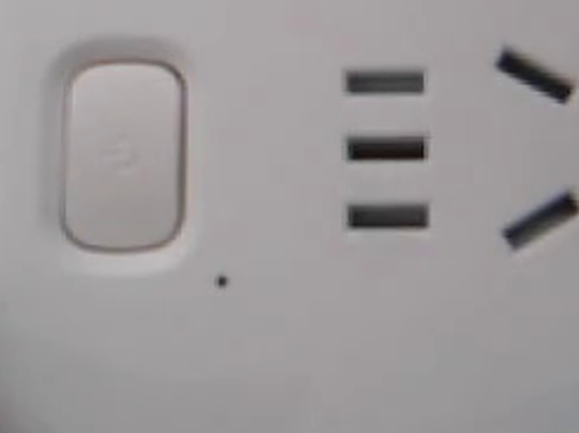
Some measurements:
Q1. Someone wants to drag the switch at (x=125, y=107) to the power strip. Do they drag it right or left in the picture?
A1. right

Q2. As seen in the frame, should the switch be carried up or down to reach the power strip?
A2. down

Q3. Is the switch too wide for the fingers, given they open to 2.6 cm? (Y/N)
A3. N.

